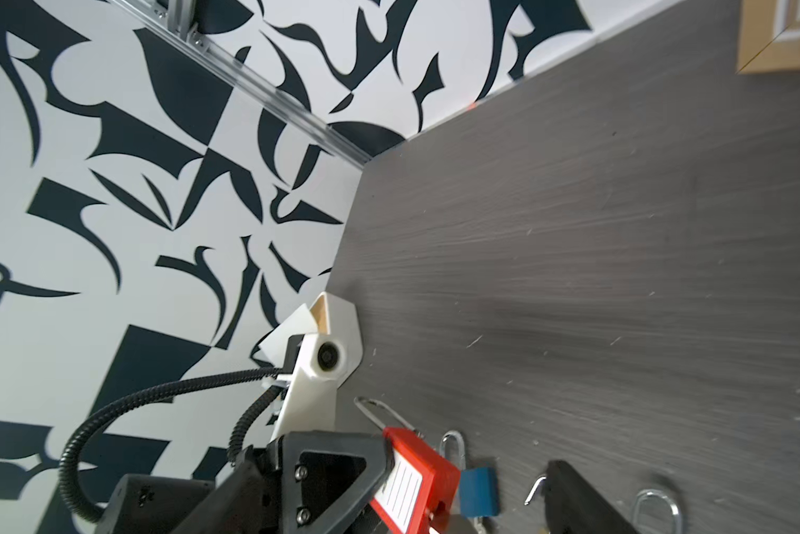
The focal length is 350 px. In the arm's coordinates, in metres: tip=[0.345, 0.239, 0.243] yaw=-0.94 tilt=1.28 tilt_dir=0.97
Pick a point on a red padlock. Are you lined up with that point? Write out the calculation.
Red padlock: at (414, 498)
Where the gripper would land, going straight down: (672, 526)
Gap right in the image: about -0.061 m
Gap up in the image: about 0.008 m
Image right, in the arm's axes = (cos(yaw), sin(yaw)) = (cos(-0.94), sin(-0.94)) = (0.590, -0.808)
Image up, in the arm's axes = (-sin(yaw), cos(yaw)) = (0.808, 0.590)
Move = gap right * image right + gap up * image up = -0.061 * (0.590, -0.808) + 0.008 * (0.808, 0.590) = (-0.030, 0.054) m
Goal = tip + move = (0.345, 0.239) + (-0.030, 0.054) = (0.315, 0.293) m
Length of the move = sqrt((-0.030)^2 + 0.054^2) = 0.062 m
Lined up (within 0.02 m)? 0.062 >= 0.02, so no
